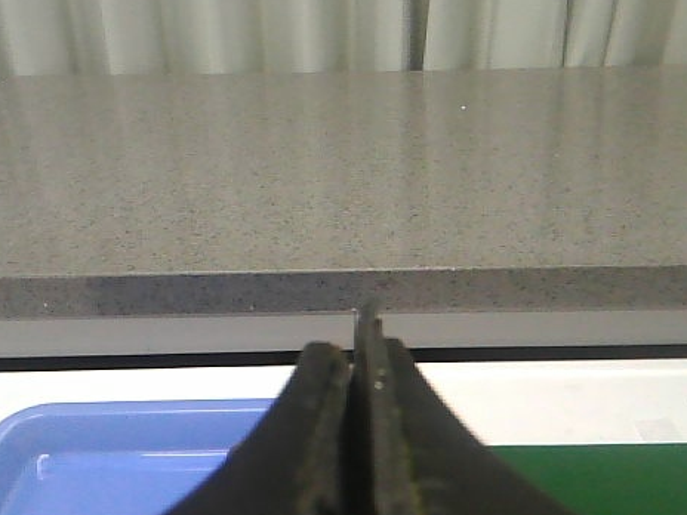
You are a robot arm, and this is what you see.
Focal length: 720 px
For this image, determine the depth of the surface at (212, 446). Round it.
The surface at (212, 446) sits about 54cm away.
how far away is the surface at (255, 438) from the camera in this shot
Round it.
Looks like 9cm.
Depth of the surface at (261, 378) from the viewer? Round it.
The camera is 62cm from the surface at (261, 378).
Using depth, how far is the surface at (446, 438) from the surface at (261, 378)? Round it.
They're about 55cm apart.
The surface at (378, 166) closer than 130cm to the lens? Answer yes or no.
Yes.
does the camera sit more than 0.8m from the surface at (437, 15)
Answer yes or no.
Yes.
